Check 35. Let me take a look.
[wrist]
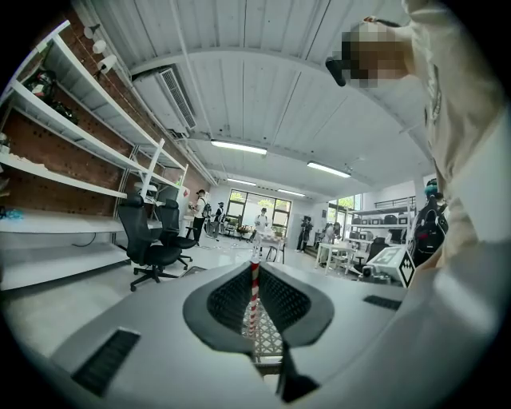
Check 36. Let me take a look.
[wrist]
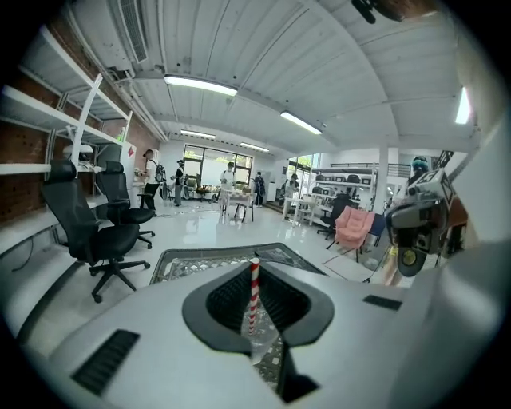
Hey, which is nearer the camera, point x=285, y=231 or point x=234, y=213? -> point x=285, y=231
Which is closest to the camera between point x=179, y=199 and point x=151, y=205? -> point x=151, y=205
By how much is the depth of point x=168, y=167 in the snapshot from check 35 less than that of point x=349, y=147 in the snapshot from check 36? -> 0.70 meters
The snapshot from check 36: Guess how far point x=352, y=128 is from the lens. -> about 2.27 meters
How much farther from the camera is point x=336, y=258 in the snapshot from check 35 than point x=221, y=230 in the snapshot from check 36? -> 0.58 meters
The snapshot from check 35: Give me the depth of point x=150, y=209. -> about 2.12 meters
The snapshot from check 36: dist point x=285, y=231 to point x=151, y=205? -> about 3.28 meters
